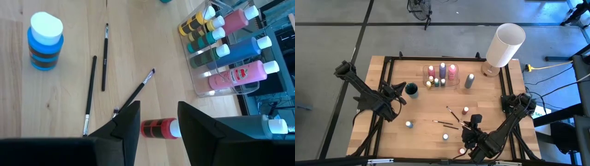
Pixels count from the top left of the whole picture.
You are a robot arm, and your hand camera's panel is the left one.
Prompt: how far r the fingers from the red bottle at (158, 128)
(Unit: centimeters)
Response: 15.0 cm.

